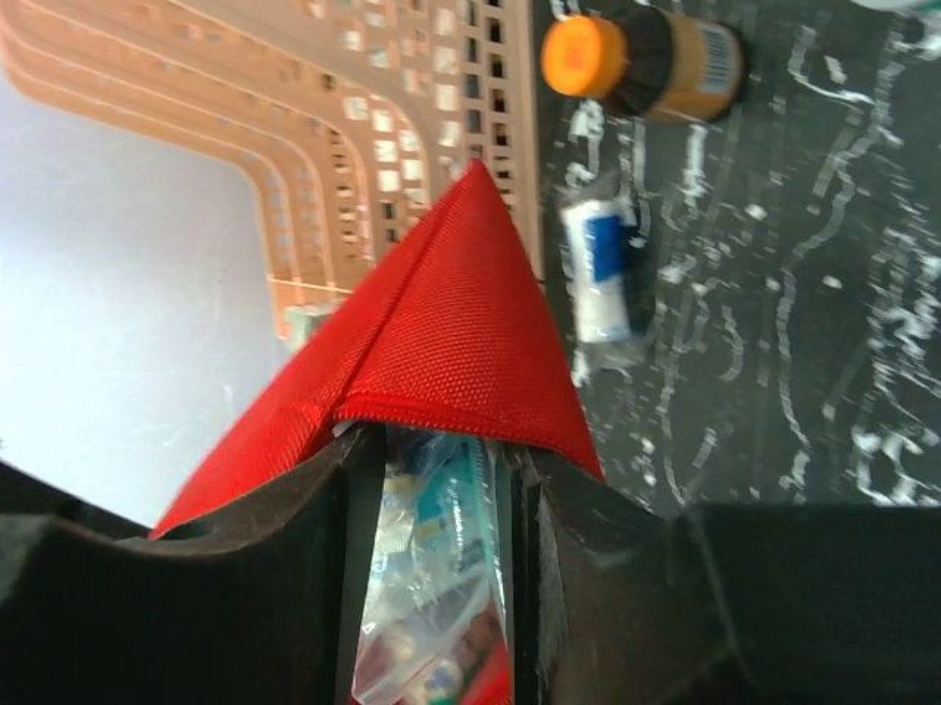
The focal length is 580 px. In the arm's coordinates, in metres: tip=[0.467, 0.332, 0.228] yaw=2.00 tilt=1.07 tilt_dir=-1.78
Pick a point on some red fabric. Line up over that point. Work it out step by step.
Red fabric: at (446, 344)
Spot straight below the gripper: (440, 422)
Offset right in the image ≈ 0.009 m
Offset up in the image ≈ 0.024 m
Image right, in the arm's axes = (cos(yaw), sin(yaw)) = (cos(2.00), sin(2.00)) = (-0.416, 0.909)
Image up, in the arm's axes = (-sin(yaw), cos(yaw)) = (-0.909, -0.416)
Move = offset right · image right + offset up · image up = 0.009 · (-0.416, 0.909) + 0.024 · (-0.909, -0.416) = (-0.026, -0.002) m
New position = tip + move = (0.467, 0.332) + (-0.026, -0.002) = (0.441, 0.330) m
Distance to move = √((-0.026)² + (-0.002)²) = 0.026 m
Lined up before the move (within 0.02 m)? 0.026 ≥ 0.02, so no
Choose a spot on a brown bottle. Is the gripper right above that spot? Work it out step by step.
Brown bottle: at (665, 66)
Spot straight below the gripper: (440, 422)
Offset right in the image ≈ -0.049 m (measured in the arm's xy plane; from this camera angle, the point appears right of the landing spot)
Offset up in the image ≈ 0.102 m
Image right, in the arm's axes = (cos(yaw), sin(yaw)) = (cos(2.00), sin(2.00)) = (-0.416, 0.909)
Image up, in the arm's axes = (-sin(yaw), cos(yaw)) = (-0.909, -0.416)
Move = offset right · image right + offset up · image up = -0.049 · (-0.416, 0.909) + 0.102 · (-0.909, -0.416) = (-0.072, -0.087) m
New position = tip + move = (0.467, 0.332) + (-0.072, -0.087) = (0.395, 0.245) m
Distance to move = √((-0.072)² + (-0.087)²) = 0.113 m
Lined up (within 0.02 m)? 0.113 ≥ 0.02, so no
